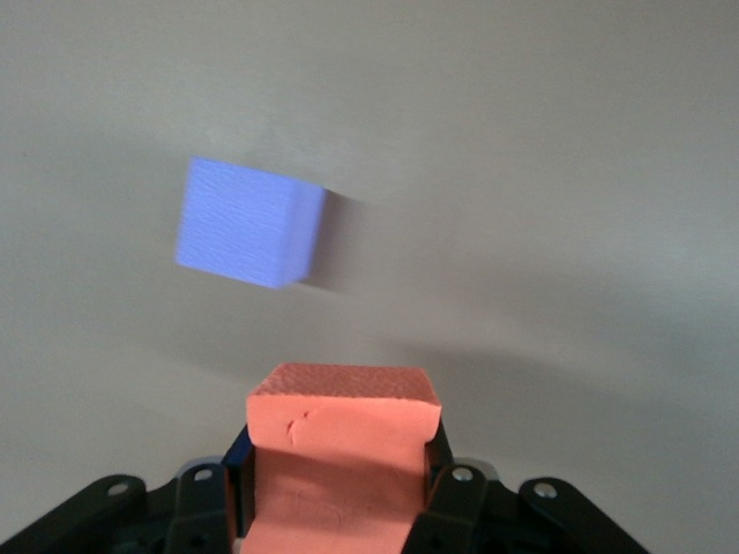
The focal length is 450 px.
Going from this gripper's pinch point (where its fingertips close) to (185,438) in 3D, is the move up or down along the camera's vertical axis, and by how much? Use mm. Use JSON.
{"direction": "down", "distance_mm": 54}

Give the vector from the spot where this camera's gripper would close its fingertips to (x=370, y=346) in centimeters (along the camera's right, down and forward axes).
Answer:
(0.8, -1.9, 13.7)

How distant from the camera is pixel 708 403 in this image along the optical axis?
0.900ft

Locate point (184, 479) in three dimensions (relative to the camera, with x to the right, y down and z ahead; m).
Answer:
(-0.048, 0.050, 0.113)

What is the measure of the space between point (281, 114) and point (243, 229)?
9.3 cm

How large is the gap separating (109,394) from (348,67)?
293mm

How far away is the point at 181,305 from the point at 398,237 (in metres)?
0.16

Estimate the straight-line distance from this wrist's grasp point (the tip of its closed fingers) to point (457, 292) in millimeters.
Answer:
150

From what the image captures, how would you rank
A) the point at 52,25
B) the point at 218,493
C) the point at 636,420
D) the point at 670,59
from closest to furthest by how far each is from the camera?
the point at 218,493 → the point at 670,59 → the point at 636,420 → the point at 52,25

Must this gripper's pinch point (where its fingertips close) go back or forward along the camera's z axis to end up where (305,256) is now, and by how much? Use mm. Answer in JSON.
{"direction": "forward", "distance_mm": 122}

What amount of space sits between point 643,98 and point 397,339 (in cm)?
20.5

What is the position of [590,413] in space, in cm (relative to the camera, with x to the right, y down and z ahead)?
(14.0, 8.5, 28.6)

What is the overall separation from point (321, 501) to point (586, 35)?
0.28 m

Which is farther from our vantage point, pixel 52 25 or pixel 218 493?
pixel 52 25

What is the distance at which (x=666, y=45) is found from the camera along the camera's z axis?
25.1cm

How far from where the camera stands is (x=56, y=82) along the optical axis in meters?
0.31

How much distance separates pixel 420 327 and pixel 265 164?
148 millimetres

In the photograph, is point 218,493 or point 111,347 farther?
point 111,347

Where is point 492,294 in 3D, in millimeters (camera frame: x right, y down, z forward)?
(76, 8, 285)

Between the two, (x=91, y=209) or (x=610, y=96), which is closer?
(x=610, y=96)

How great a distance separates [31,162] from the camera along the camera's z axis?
12.55 inches

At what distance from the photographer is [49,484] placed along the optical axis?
35.7 centimetres

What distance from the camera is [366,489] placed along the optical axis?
0.419 feet

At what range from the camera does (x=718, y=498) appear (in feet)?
0.92

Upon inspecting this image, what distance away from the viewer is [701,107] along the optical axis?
0.829ft

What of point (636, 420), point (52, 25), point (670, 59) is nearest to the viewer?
point (670, 59)

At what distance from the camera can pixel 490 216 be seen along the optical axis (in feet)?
0.91
